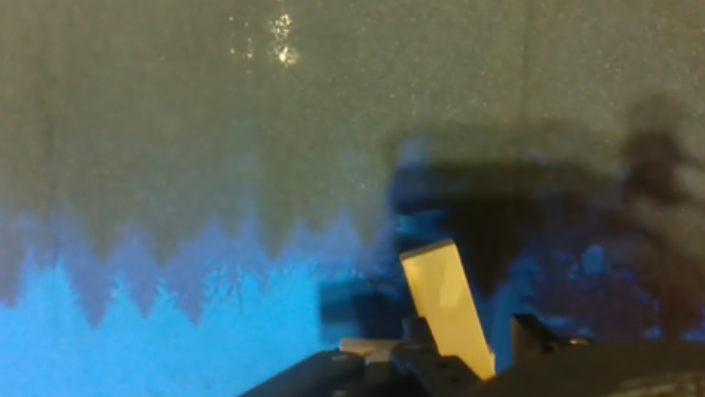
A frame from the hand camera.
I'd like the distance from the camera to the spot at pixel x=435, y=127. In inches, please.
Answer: In camera coordinates, the spot at pixel x=435, y=127 has a depth of 12.8in.
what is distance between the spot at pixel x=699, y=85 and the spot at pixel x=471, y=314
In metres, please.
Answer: Between the spot at pixel x=699, y=85 and the spot at pixel x=471, y=314, the distance is 0.161m.
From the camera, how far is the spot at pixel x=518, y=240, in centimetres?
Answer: The spot at pixel x=518, y=240 has a depth from the camera of 33.5cm.
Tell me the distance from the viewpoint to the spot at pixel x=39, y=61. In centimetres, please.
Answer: The spot at pixel x=39, y=61 appears at a camera distance of 31.6cm.
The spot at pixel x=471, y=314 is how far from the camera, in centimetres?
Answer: The z-distance from the camera to the spot at pixel x=471, y=314 is 29.3cm.
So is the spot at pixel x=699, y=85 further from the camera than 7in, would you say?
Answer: Yes
